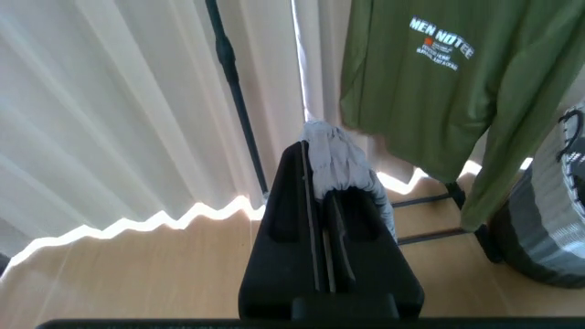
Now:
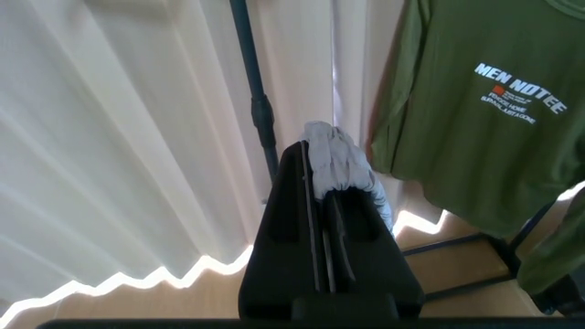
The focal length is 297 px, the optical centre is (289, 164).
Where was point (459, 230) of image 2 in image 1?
[429, 190]
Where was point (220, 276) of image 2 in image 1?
[211, 221]
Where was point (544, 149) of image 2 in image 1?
[464, 92]
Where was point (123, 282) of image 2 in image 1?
[127, 227]
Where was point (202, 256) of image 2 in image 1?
[196, 203]
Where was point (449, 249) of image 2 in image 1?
[419, 206]
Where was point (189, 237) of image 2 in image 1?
[184, 185]
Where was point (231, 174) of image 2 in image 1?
[217, 125]
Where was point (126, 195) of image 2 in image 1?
[128, 141]
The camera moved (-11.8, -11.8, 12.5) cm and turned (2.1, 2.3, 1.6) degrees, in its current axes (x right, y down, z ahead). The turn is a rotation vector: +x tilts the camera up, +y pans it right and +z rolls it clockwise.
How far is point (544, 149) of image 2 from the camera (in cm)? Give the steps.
Match in image 1: (464, 92)
Lens distortion: too large to triangulate
Depth by eye ≈ 53.4 cm
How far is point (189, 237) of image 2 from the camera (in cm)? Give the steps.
Match in image 1: (184, 185)
Lens distortion: small
With the camera's turn undone = (184, 185) rotated by (-2.1, -2.3, -1.6) degrees = (171, 200)
Parallax in y = 200 - 237 = -37 px
Pixels from centre = 200 - 164 = 36 px
Depth = (focal length · move down - pixels from centre · move ahead) / parallax = (297 · (-11.8) - 36 · 12.5) / (-37) = (-3504.6 - 450) / (-37) = -3954.6 / (-37) = 106.9 cm
